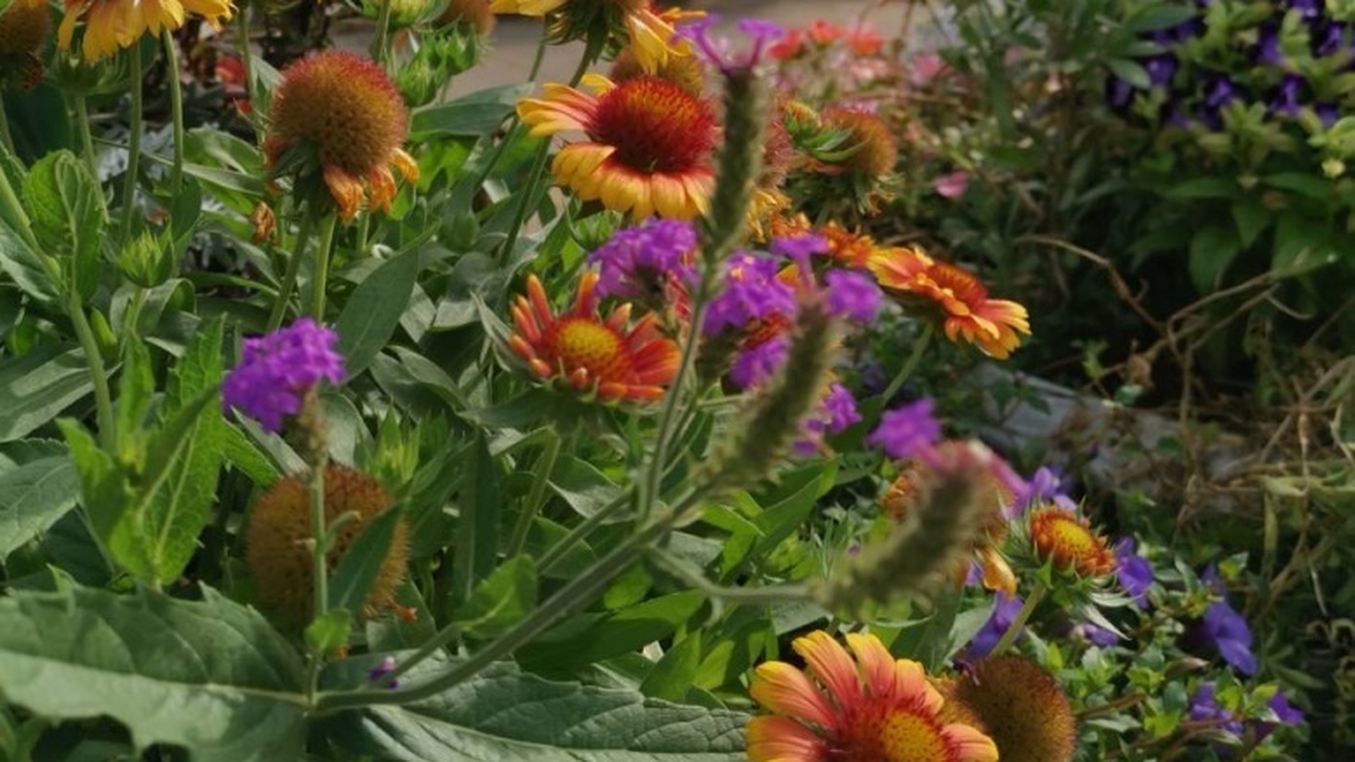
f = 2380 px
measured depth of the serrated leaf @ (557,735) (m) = 0.657
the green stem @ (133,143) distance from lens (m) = 0.776
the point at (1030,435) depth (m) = 1.117
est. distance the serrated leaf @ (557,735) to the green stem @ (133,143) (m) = 0.243
